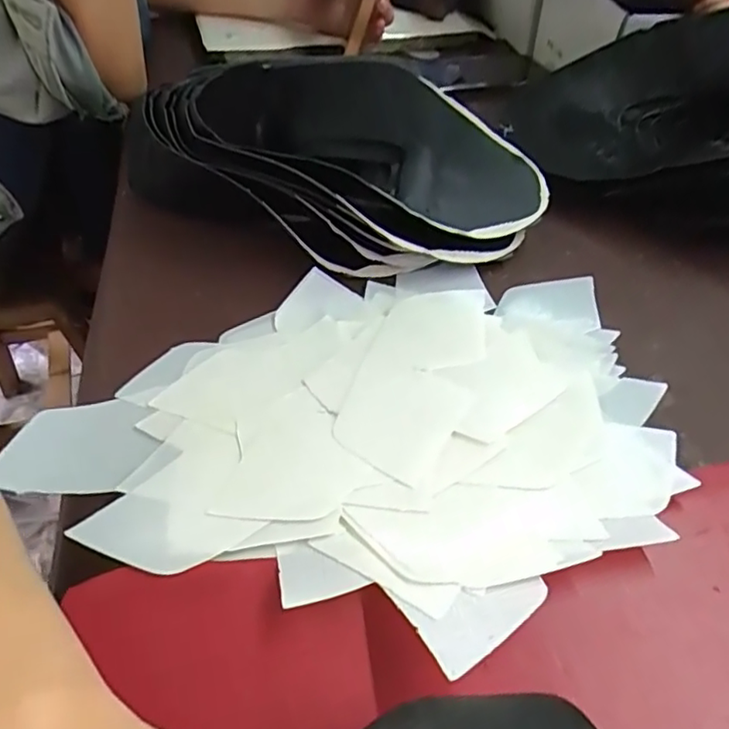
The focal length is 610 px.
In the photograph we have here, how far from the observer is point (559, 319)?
342mm

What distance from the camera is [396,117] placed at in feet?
1.465

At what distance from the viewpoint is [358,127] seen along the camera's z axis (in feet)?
1.480

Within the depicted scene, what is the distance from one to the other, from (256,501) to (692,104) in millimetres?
424

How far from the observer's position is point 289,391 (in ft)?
1.013

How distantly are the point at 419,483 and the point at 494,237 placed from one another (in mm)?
191

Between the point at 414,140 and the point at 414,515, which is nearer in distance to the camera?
the point at 414,515

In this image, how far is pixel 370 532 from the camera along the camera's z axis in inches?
9.44

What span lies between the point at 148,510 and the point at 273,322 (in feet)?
0.448

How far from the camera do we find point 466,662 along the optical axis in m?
0.184

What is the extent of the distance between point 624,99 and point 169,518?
431 mm

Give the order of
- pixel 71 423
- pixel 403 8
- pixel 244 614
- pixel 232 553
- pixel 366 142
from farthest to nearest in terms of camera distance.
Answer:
pixel 403 8, pixel 366 142, pixel 71 423, pixel 232 553, pixel 244 614

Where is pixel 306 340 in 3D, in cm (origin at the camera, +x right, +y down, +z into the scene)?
(-3.2, -1.4, 33.9)

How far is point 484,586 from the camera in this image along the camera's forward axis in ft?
0.692

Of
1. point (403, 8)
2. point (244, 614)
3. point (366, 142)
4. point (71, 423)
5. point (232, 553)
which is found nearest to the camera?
point (244, 614)

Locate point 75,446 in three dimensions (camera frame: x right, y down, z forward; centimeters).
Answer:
(-13.7, 3.9, 28.8)

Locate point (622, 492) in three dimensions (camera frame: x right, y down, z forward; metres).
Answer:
(0.105, 0.052, 0.246)

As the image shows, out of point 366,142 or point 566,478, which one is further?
point 366,142

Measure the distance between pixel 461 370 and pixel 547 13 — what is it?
0.453 m

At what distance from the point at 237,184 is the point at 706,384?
294mm

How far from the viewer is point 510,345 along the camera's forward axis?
32.1 centimetres

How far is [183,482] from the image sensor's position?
26.6cm
